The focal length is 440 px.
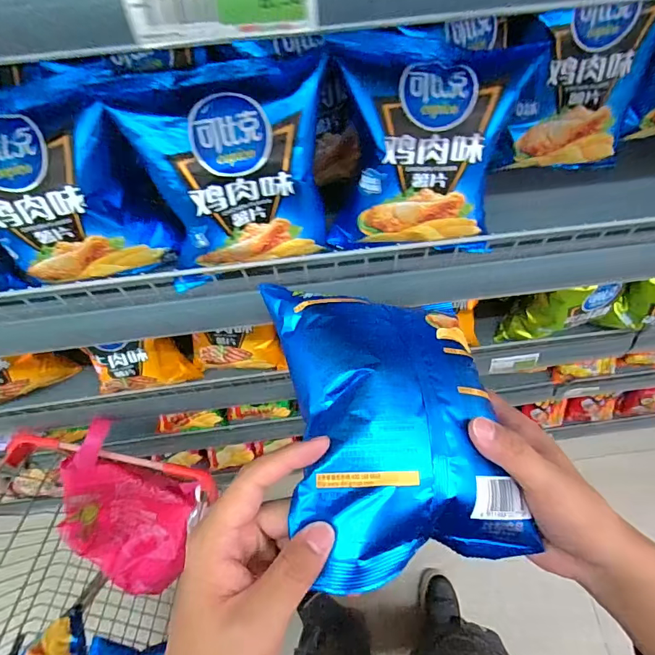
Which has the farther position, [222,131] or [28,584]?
[28,584]

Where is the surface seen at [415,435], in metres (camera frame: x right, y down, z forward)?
(0.048, 0.059, 0.240)

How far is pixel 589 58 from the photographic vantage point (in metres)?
0.399

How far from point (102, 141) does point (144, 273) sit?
0.126 meters

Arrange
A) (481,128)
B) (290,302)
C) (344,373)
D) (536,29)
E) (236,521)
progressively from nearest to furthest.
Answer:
(236,521) → (344,373) → (290,302) → (481,128) → (536,29)

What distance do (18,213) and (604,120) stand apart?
0.540 metres

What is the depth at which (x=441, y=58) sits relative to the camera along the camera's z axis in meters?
0.336

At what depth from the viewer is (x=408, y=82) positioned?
32.8 cm

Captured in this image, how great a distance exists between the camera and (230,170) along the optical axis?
329mm

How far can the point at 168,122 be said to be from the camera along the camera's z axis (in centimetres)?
30.9

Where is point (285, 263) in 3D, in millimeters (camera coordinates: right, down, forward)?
(-40, -61, 425)

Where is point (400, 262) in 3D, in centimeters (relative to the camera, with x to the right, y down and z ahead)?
(7.3, -6.5, 44.5)

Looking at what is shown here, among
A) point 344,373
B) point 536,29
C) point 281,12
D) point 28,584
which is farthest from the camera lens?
point 28,584

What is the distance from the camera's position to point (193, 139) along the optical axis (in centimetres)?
31.5

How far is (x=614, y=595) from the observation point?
0.272m

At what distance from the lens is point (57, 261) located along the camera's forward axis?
377 mm

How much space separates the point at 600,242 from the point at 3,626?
114.1 centimetres

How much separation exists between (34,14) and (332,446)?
279mm

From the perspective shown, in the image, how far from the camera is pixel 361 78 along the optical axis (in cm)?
33.4

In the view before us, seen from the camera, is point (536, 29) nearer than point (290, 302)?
No

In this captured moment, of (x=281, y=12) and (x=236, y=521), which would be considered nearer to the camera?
(x=281, y=12)

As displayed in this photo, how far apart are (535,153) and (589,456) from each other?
1117 mm

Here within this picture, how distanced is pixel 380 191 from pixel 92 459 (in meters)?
0.628
